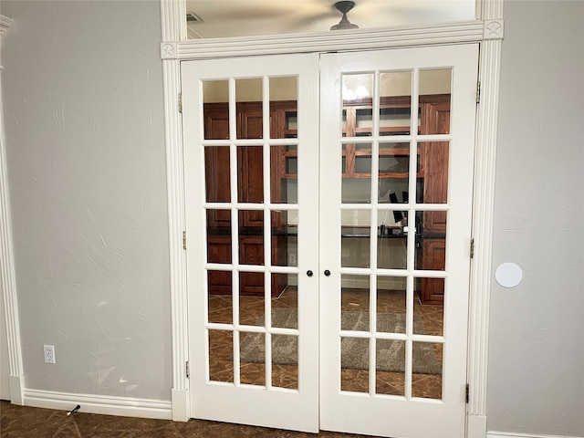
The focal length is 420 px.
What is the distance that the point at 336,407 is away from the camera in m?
2.33

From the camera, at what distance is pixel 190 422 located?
2455 mm

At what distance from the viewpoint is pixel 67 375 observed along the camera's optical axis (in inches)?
103

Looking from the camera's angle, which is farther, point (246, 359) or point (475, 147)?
point (246, 359)

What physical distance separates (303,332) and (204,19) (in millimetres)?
2042

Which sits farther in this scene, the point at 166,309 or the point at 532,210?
the point at 166,309

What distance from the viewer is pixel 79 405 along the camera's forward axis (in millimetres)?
2607

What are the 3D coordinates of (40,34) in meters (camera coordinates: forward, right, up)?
(2.42, -1.44, 1.06)

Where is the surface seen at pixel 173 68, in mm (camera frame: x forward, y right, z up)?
(2291, -643, 816)

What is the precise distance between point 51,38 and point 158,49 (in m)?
0.66

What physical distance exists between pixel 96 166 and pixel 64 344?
3.69 ft

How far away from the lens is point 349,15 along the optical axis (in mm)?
3164

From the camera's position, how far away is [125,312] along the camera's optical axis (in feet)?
8.19

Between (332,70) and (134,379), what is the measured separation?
211 cm

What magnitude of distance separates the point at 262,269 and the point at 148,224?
0.71m

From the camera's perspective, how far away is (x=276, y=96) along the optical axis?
2.26 metres

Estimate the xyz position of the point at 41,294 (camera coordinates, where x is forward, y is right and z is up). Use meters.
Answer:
(2.60, -1.55, -0.46)

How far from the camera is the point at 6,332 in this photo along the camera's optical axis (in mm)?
2670

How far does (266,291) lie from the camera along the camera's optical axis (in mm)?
2350

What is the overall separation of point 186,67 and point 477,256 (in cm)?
183

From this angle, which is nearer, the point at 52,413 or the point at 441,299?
the point at 441,299
